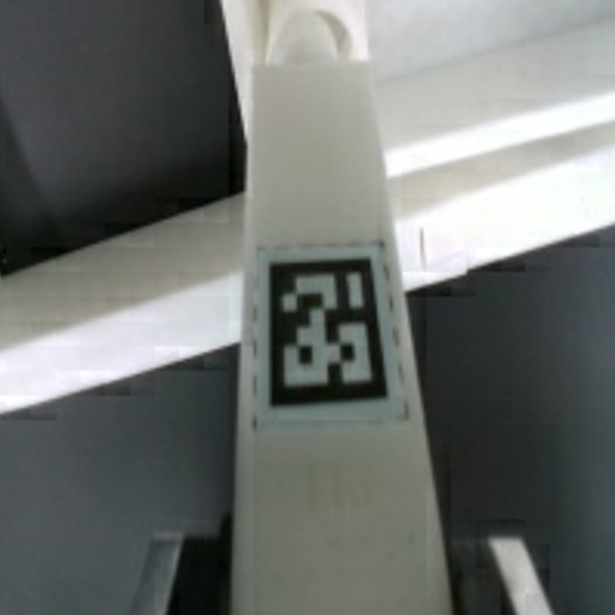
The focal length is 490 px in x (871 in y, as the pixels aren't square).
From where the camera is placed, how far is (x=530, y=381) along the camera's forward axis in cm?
25.5

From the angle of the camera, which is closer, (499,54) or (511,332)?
(499,54)

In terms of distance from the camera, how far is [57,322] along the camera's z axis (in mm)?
205

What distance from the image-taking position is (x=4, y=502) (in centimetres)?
30.0

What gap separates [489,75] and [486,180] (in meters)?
0.02

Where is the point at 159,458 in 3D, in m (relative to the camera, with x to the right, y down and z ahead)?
(-0.086, 0.049, 0.283)

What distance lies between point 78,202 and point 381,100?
0.13 meters

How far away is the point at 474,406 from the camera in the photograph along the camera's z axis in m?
0.26

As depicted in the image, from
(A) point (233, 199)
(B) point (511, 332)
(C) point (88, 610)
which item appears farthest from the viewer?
(C) point (88, 610)

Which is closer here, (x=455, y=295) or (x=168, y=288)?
(x=168, y=288)

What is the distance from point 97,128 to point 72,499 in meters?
0.16

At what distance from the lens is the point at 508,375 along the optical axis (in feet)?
0.83

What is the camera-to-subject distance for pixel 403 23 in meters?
0.18

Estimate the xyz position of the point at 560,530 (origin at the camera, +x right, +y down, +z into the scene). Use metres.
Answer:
(0.161, 0.080, 0.311)

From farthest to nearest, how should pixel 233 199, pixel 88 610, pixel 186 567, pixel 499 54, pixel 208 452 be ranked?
pixel 88 610 → pixel 208 452 → pixel 233 199 → pixel 499 54 → pixel 186 567

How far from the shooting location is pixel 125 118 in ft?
0.65

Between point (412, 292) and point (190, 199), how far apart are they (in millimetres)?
105

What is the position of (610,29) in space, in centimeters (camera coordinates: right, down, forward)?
(10.9, -5.6, 17.6)

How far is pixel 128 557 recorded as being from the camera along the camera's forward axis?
1.065 ft

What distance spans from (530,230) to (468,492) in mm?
137

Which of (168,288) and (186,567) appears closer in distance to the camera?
(186,567)

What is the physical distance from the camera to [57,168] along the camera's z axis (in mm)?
207

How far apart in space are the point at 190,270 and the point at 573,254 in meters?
0.17
